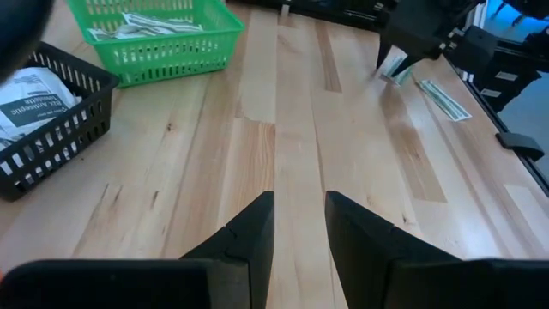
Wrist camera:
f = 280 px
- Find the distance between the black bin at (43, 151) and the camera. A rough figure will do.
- About 18cm
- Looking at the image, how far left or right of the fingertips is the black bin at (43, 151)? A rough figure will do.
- Left 17cm
